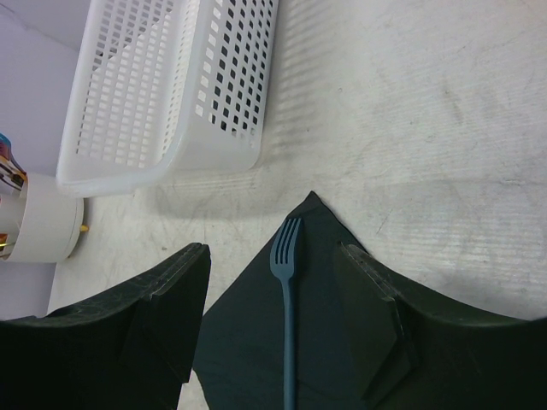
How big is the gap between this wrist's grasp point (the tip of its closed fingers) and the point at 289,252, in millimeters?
99

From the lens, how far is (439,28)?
218mm

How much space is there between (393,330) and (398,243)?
0.453ft

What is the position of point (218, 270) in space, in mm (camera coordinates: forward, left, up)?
(320, 51, -63)

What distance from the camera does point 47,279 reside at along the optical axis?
66.5 centimetres

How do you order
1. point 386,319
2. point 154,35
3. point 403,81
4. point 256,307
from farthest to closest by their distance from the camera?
point 154,35 > point 256,307 > point 403,81 > point 386,319

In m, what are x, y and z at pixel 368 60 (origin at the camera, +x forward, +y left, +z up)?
(0.250, -0.072, 0.107)

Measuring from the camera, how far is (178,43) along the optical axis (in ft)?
1.48

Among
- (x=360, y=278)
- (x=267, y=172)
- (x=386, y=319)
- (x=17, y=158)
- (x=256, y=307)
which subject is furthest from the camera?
(x=17, y=158)

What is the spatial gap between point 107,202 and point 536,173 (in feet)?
1.76

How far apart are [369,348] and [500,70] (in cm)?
17.9

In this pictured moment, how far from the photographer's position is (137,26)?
1.409 feet

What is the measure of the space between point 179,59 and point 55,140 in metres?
0.40

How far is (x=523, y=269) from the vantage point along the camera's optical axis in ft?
0.54

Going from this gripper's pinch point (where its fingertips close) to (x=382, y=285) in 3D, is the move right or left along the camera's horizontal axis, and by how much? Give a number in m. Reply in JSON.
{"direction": "right", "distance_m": 0.033}

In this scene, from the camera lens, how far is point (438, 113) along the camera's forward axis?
0.681ft

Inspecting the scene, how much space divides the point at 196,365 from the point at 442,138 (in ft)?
0.92

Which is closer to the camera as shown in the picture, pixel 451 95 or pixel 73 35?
pixel 451 95

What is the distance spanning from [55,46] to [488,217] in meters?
0.82

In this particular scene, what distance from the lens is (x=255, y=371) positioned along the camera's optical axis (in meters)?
0.26

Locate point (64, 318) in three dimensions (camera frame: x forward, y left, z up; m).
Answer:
(0.065, 0.040, -0.022)

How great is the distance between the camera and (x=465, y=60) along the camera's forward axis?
20.3 cm

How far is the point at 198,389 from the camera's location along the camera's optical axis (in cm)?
30.9

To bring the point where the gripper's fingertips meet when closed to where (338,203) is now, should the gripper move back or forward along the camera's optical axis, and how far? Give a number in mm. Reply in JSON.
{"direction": "forward", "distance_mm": 95}

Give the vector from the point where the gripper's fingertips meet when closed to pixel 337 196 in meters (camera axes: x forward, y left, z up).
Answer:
(0.097, -0.051, 0.024)

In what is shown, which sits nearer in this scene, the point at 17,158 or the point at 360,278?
the point at 360,278

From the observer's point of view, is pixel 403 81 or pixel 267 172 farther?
pixel 267 172
